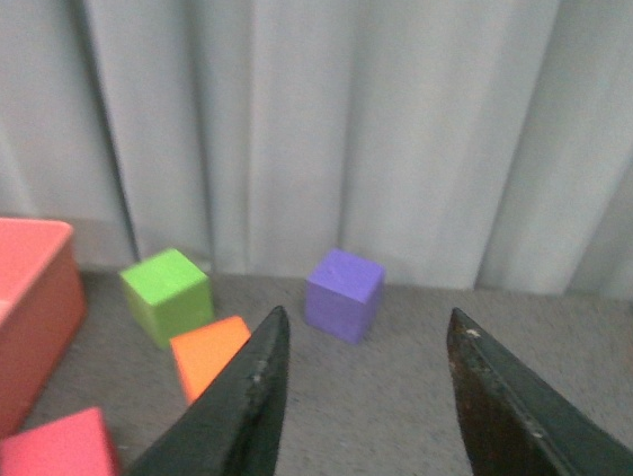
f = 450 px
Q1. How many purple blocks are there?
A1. Just one.

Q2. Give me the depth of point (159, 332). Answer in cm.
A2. 41.6cm

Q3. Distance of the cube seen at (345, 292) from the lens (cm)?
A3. 42.4cm

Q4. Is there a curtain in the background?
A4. Yes, a grey one.

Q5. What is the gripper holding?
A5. The gripper isn't holding anything.

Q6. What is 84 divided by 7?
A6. 84 divided by 7 is 12.

